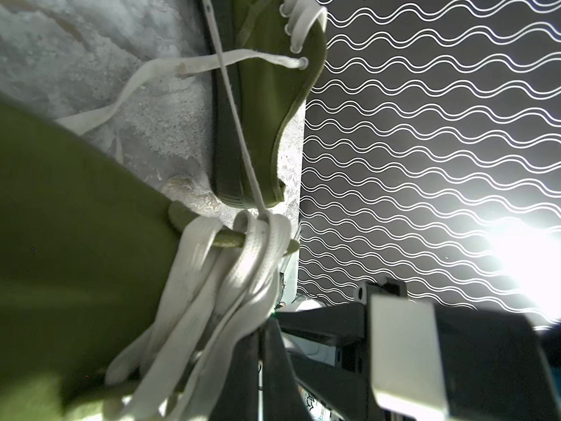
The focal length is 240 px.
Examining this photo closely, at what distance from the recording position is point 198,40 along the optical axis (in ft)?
0.54

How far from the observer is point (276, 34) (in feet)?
0.51

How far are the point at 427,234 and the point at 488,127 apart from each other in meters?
0.25

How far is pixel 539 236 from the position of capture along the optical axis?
0.57m

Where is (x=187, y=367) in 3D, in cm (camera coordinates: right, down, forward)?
(-3.4, 5.2, 8.5)

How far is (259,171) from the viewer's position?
0.19 metres

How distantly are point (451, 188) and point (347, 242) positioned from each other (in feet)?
0.90

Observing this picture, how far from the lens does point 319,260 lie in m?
0.77

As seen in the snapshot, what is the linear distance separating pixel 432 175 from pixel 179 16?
0.59 m

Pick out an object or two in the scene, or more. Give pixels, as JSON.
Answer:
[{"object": "laces", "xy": [223, 292]}]

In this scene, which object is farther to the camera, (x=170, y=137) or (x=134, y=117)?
(x=170, y=137)

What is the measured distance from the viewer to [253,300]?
9.0cm

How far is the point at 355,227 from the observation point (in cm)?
67.8

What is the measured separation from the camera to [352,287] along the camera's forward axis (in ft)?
2.52

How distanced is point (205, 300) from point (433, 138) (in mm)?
601

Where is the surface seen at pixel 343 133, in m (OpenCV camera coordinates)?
(0.150, -0.177, 0.581)

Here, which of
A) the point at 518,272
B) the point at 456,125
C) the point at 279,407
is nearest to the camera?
the point at 279,407

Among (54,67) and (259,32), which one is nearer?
(54,67)
